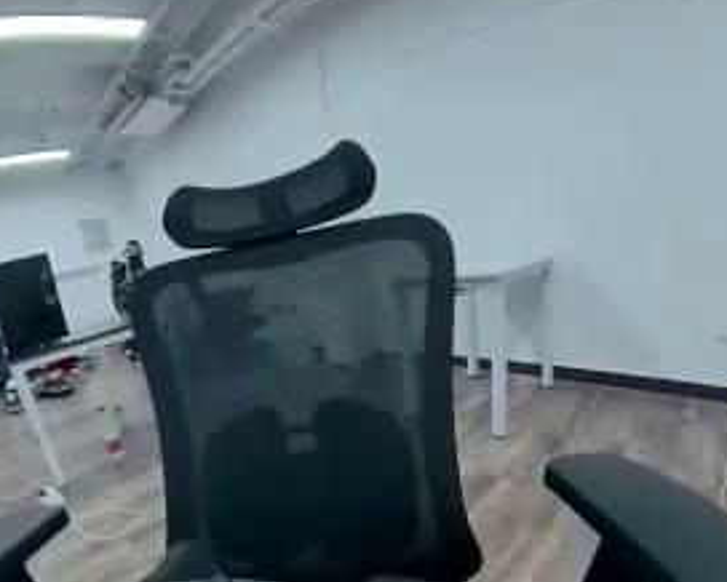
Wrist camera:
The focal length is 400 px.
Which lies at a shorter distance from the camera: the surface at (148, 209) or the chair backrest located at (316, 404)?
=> the chair backrest located at (316, 404)
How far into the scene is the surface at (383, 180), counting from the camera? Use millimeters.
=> 3173 mm
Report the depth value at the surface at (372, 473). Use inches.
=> 21 in
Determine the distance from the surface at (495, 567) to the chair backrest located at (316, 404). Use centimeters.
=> 96 cm
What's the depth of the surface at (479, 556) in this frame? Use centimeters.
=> 53 cm
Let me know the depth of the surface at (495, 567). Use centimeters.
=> 108 cm
